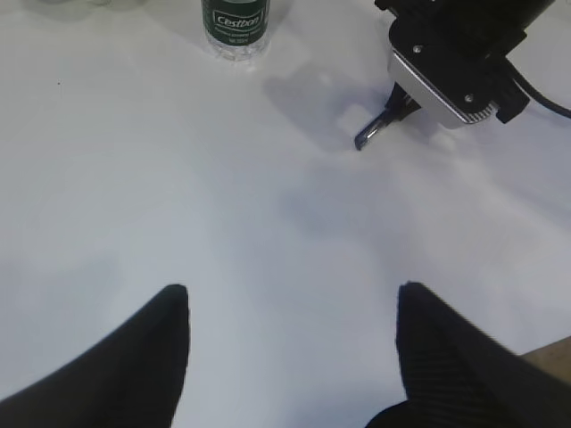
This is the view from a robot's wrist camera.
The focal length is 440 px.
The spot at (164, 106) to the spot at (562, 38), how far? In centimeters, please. 42.2 centimeters
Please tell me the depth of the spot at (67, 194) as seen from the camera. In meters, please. 0.365 meters
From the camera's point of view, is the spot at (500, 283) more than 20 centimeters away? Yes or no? Yes
